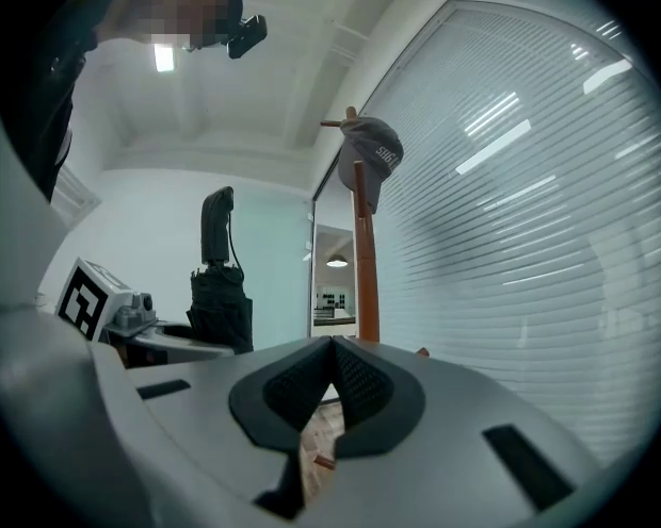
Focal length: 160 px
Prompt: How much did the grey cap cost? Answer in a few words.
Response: Can't tell from the photo.

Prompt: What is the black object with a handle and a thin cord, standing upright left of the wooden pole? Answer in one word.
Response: Umbrella

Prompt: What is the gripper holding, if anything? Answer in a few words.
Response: Nothing, it is empty.

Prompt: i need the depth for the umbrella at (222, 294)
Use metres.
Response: approximately 0.15 m

